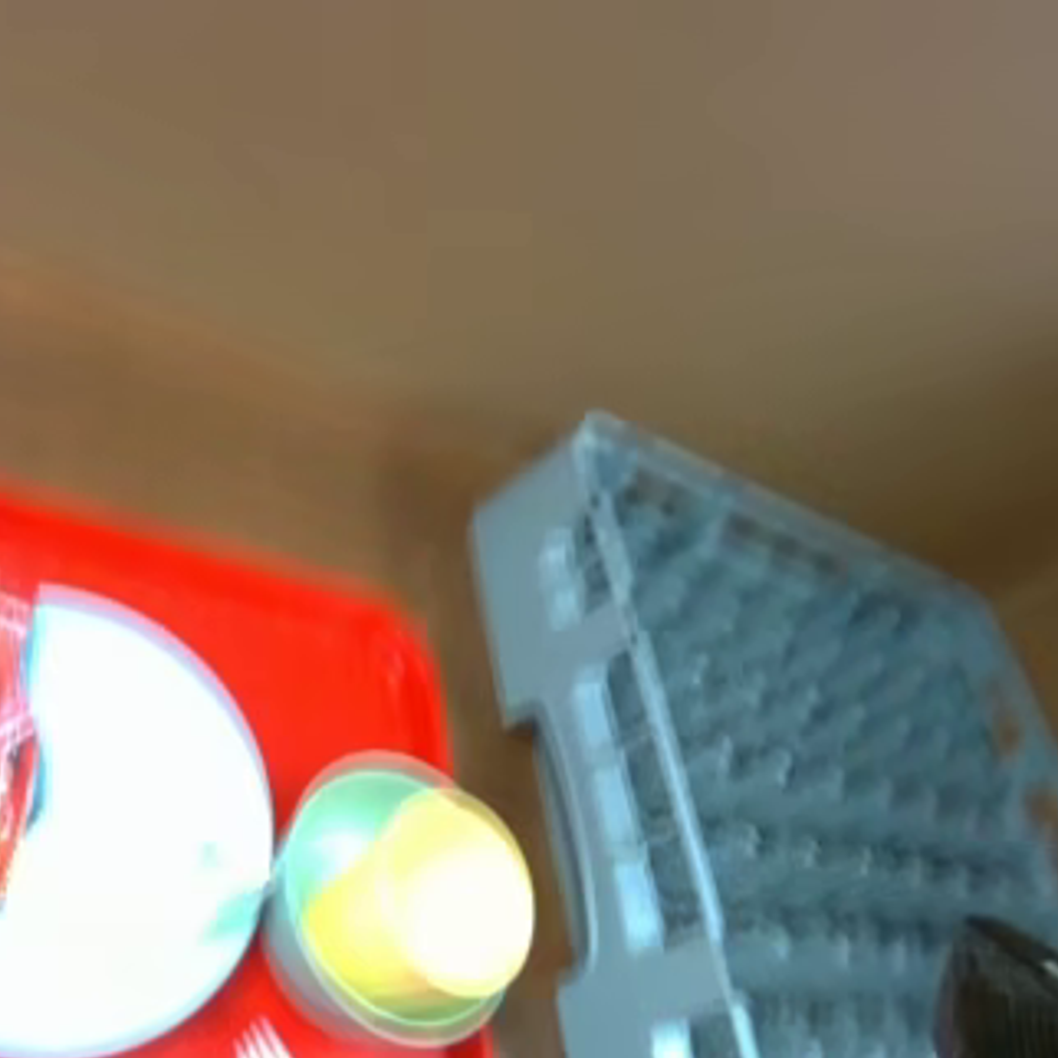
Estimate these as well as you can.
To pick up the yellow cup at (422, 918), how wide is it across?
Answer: 3.5 in.
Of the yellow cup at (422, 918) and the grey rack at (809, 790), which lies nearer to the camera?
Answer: The yellow cup.
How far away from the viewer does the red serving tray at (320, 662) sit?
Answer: 22.0 in.
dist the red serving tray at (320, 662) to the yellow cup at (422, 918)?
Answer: 7.2 in.
